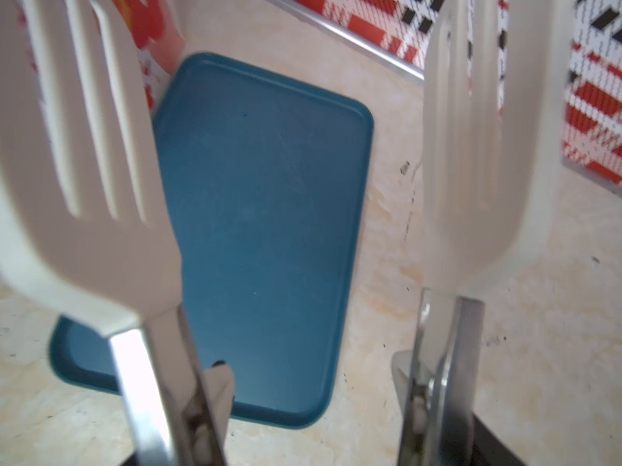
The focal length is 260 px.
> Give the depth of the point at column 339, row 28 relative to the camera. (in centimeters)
44.1 centimeters
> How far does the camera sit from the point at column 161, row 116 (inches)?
12.7 inches
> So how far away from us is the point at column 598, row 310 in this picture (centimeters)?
35.4 centimeters
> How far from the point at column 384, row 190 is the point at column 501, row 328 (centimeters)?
21.8 centimeters
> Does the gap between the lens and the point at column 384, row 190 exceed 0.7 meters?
no
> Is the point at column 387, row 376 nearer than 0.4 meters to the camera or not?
yes
